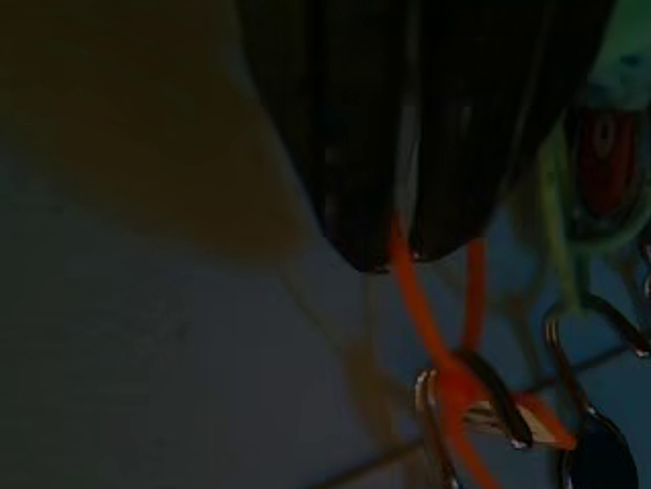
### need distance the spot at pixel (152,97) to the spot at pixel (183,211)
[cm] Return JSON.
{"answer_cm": 1.6}

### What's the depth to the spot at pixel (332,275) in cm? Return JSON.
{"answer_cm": 12.8}

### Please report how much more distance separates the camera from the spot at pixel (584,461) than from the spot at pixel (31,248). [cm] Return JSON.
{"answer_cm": 4.6}

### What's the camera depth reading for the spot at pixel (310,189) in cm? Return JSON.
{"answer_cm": 8.5}

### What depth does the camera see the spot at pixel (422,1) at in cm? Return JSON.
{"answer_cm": 6.9}

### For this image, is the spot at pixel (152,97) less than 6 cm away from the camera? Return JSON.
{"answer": false}

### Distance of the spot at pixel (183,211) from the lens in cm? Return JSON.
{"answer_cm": 11.5}

